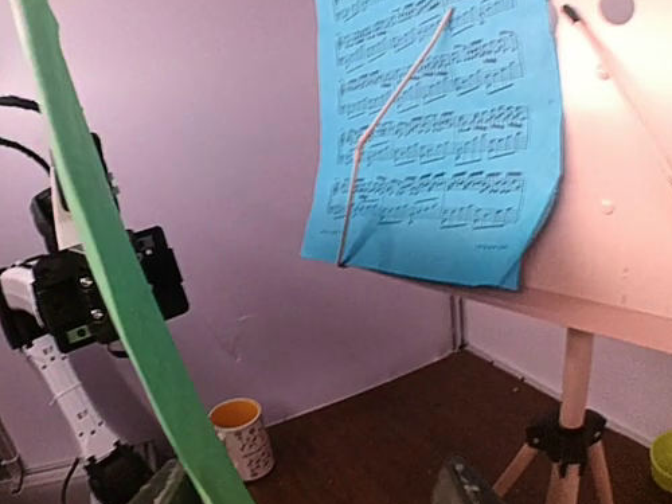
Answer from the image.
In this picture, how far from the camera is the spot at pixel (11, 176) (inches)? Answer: 24.1 inches
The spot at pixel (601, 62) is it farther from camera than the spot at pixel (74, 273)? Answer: No
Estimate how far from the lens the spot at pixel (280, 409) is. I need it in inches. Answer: 35.7 inches
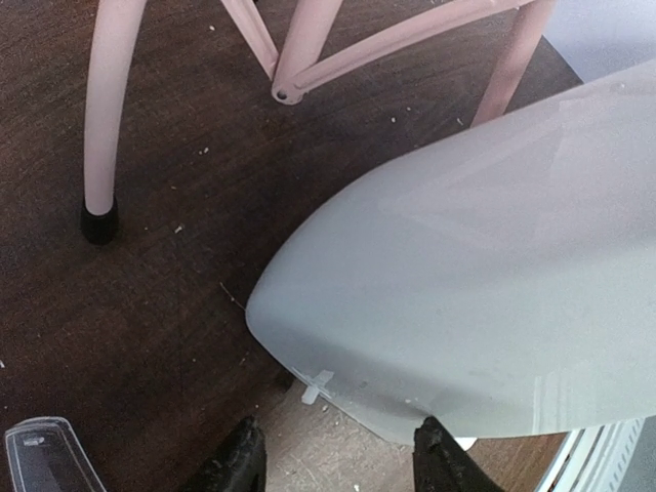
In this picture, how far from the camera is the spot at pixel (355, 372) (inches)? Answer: 4.3 inches
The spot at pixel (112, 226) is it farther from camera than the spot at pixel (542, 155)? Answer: Yes
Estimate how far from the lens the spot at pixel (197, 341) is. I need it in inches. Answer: 5.9 inches
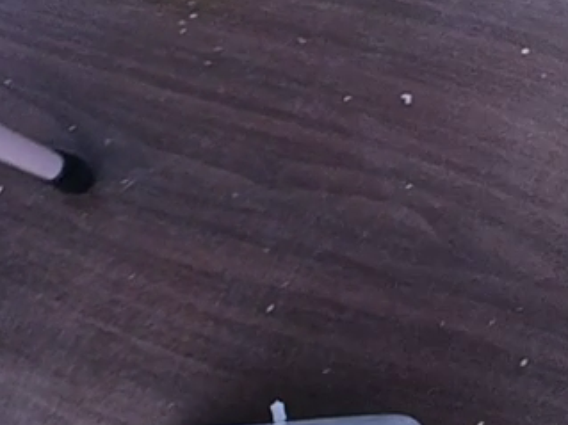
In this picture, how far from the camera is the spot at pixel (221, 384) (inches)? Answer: 9.9 inches
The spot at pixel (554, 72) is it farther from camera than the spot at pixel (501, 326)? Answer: Yes
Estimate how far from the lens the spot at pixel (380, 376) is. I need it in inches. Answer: 9.9 inches
